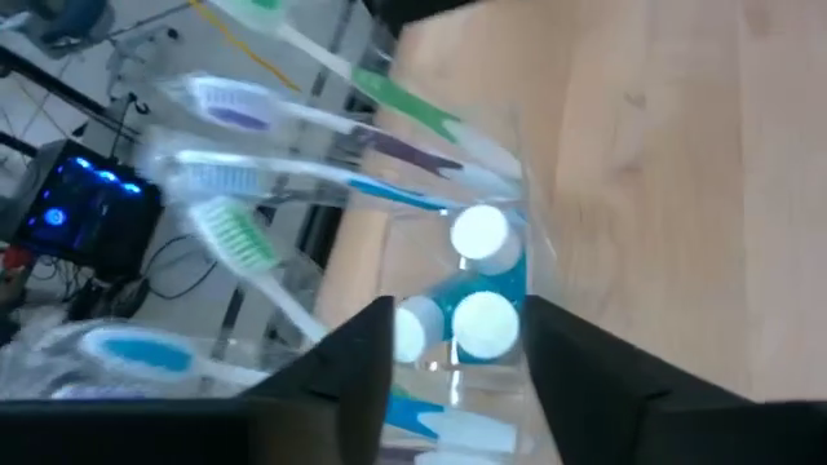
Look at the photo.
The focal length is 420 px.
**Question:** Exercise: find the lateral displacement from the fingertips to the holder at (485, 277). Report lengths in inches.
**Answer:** 0.7 in to the right or so.

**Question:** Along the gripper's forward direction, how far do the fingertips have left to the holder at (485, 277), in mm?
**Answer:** 54 mm more.

